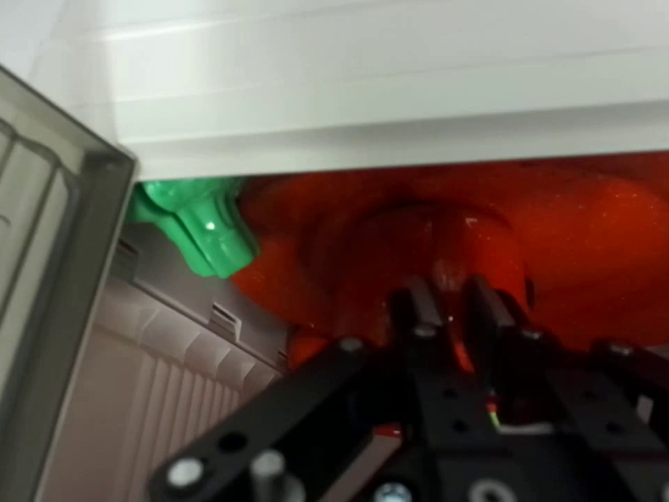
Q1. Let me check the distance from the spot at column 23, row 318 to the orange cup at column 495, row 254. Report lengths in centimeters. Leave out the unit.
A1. 15.3

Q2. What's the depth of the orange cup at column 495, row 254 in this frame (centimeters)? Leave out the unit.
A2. 19.3

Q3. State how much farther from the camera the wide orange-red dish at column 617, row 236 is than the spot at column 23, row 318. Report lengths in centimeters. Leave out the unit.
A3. 7.3

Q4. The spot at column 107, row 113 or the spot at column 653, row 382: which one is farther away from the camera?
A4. spot at column 107, row 113

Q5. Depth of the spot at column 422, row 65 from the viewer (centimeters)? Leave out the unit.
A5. 12.2

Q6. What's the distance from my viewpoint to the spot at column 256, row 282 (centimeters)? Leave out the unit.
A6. 25.9

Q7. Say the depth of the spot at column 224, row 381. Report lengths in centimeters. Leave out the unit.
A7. 27.5

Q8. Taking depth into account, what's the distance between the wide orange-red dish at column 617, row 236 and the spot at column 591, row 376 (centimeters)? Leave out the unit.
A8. 12.1

